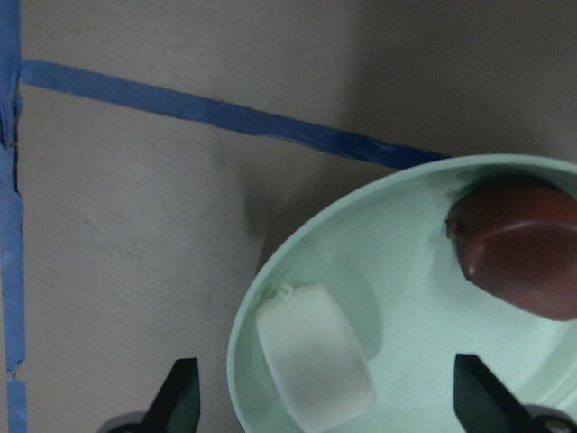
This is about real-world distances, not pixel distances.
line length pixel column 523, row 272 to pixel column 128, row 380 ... 19.2 cm
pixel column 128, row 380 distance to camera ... 21.8 cm
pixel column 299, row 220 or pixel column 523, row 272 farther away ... pixel column 299, row 220
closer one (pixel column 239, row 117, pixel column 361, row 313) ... pixel column 239, row 117
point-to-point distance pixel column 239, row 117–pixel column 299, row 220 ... 5.0 cm
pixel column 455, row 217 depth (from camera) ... 16.4 cm
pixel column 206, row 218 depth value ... 18.0 cm
